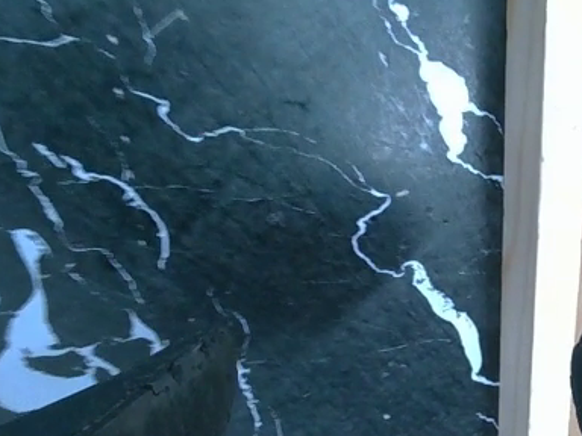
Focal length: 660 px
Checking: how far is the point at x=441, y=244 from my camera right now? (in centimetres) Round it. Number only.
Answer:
19
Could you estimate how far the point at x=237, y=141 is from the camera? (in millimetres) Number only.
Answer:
169
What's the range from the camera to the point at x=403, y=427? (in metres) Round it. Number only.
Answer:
0.21
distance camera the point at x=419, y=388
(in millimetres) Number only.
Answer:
202
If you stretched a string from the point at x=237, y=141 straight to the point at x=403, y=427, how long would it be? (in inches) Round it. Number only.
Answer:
4
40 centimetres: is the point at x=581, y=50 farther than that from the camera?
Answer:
no
